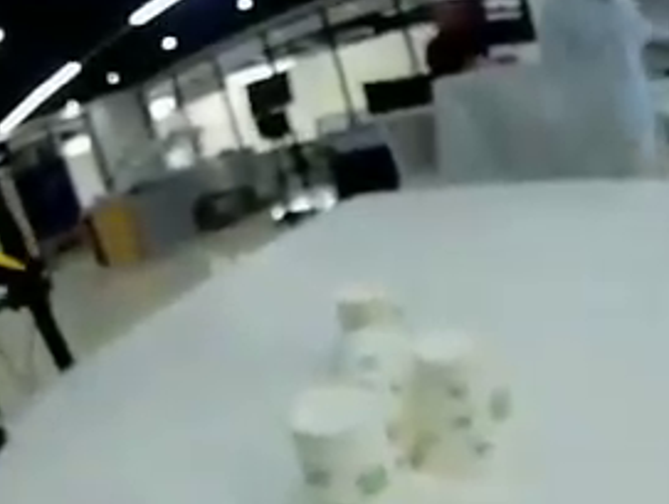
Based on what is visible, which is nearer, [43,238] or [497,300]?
[497,300]

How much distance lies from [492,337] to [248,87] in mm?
4826

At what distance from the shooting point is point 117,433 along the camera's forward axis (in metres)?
0.46

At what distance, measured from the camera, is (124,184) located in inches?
206.24

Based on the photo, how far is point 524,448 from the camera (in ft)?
1.02

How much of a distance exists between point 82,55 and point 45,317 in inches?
207.39

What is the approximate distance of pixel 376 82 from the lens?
4.99 meters

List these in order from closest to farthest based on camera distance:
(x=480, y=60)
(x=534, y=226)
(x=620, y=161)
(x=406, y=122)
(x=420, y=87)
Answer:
1. (x=534, y=226)
2. (x=620, y=161)
3. (x=406, y=122)
4. (x=480, y=60)
5. (x=420, y=87)

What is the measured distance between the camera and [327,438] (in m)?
0.24

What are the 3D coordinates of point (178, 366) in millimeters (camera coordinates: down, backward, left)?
(129, -575, 179)

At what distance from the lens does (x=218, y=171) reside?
203.96 inches

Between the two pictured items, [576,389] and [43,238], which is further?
[43,238]

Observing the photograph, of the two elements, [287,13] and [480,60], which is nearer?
[480,60]

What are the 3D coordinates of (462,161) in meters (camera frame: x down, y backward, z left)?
(-0.213, -1.168, -0.291)

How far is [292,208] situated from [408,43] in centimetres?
215.0

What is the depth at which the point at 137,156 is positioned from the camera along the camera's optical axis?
5259 millimetres

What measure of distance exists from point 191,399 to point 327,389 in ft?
0.84

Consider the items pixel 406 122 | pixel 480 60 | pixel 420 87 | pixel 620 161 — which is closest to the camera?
pixel 620 161

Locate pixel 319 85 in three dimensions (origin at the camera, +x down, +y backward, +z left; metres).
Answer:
(-1.778, -5.371, 0.129)

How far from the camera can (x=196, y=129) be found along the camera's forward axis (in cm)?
535.2

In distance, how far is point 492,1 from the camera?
108.77 inches

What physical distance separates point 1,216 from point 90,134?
16.860 ft

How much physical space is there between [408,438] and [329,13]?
5.74m
